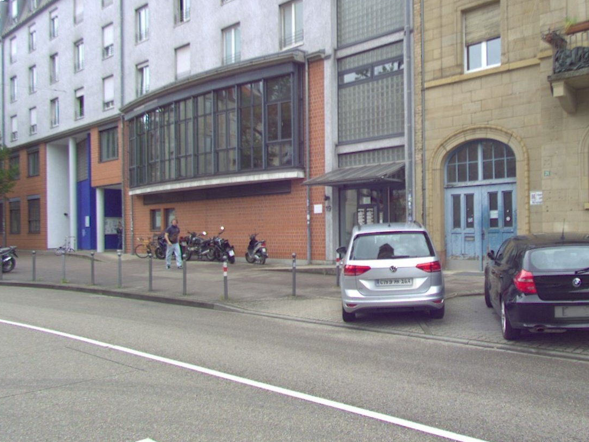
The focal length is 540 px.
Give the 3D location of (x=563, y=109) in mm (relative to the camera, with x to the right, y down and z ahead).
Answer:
(6472, -2595, 12372)

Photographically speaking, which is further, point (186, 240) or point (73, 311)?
point (186, 240)

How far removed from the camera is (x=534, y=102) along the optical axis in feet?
43.7

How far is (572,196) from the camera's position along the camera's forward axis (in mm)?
12265

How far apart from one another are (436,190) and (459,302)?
5518 millimetres

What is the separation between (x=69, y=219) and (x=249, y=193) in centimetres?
2066

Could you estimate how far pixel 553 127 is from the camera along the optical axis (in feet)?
41.4

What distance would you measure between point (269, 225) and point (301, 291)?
8032 mm

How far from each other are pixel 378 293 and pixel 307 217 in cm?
1091

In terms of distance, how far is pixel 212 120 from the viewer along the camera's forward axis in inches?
854

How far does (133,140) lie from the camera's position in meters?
27.4

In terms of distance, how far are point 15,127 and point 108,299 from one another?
32.3 meters

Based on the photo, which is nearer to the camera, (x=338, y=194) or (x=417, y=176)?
(x=417, y=176)

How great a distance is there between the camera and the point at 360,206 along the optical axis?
17.9 m

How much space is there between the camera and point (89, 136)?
33.0 m

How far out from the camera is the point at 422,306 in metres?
8.39

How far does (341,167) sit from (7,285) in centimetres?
1150

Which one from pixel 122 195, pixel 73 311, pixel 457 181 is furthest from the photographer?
pixel 122 195

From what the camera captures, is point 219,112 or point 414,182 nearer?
point 414,182

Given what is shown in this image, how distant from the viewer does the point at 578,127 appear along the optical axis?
12.2m

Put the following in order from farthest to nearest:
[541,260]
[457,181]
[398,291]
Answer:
1. [457,181]
2. [398,291]
3. [541,260]

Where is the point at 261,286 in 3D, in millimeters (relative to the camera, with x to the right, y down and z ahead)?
(-838, 1680, 14395)

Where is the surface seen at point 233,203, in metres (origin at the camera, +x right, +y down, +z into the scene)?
(-2.44, -0.68, 22.39)
